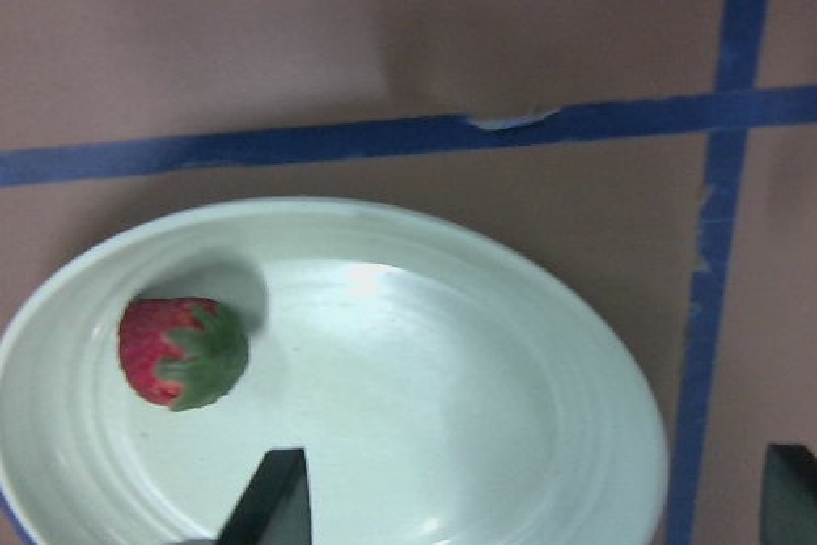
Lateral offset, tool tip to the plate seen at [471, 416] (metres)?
left 0.015 metres
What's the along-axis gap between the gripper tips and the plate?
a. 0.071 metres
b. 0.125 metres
a
